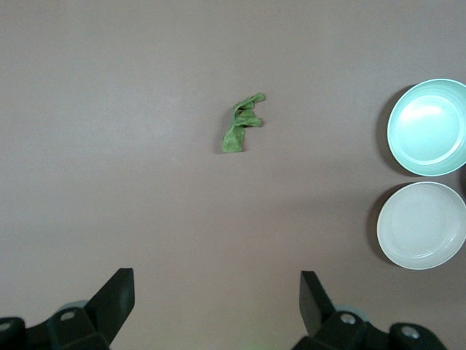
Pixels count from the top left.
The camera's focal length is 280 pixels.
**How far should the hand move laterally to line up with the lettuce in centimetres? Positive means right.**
2.3

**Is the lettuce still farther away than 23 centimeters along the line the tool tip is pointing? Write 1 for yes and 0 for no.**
1

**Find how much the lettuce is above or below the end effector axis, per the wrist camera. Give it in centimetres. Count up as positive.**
13.8

